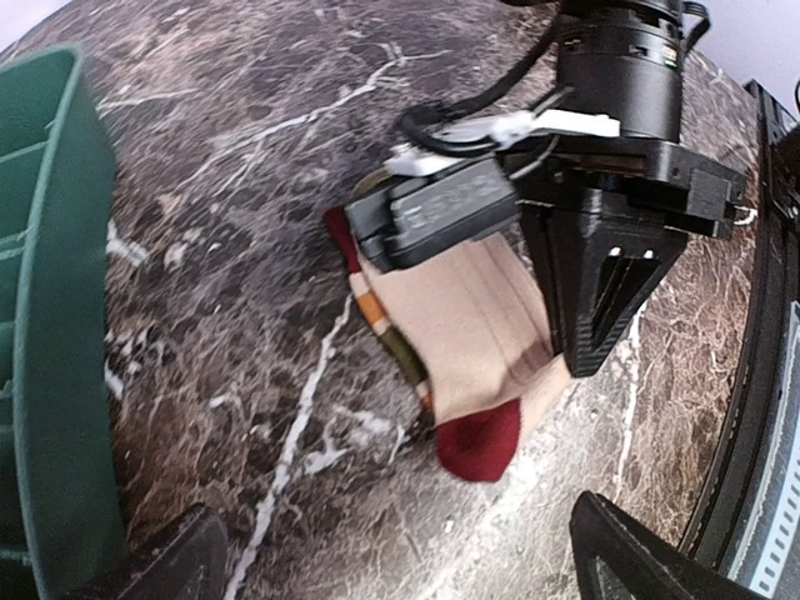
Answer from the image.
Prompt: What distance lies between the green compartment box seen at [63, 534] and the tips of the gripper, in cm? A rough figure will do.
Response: 11 centimetres

